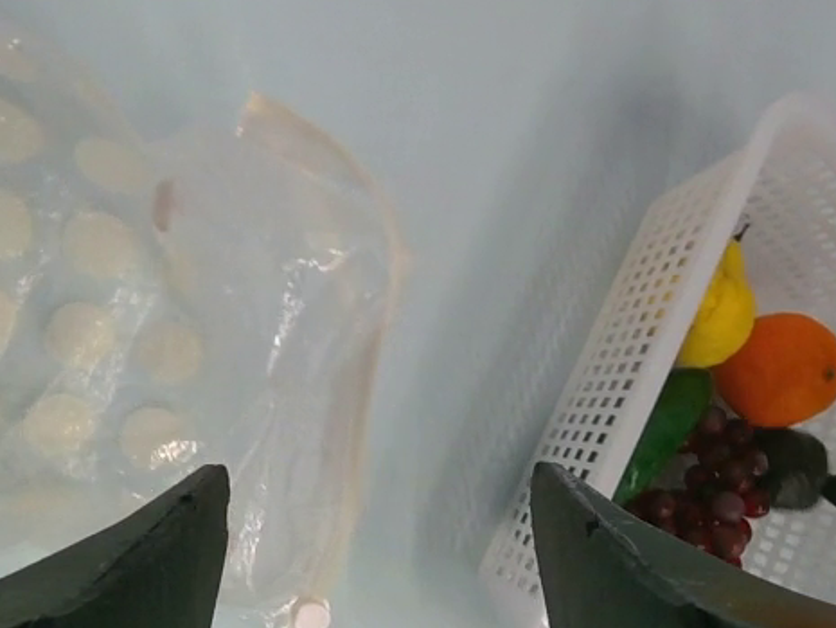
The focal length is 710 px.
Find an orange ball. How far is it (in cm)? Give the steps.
Location: (782, 376)
Edge pixels: (744, 418), (824, 327)
Size in pixels = sqrt((824 - 744)^2 + (418 - 327)^2) = 121 px
Actual size: about 7.2 cm
Depth = focal length * actual size / size in pixels = 710 * 7.2 / 121 = 42.2 cm
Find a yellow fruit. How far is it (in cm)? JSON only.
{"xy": [723, 326], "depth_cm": 40.1}
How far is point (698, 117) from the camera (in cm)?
46.0
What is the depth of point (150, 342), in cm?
32.0
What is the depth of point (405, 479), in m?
0.391
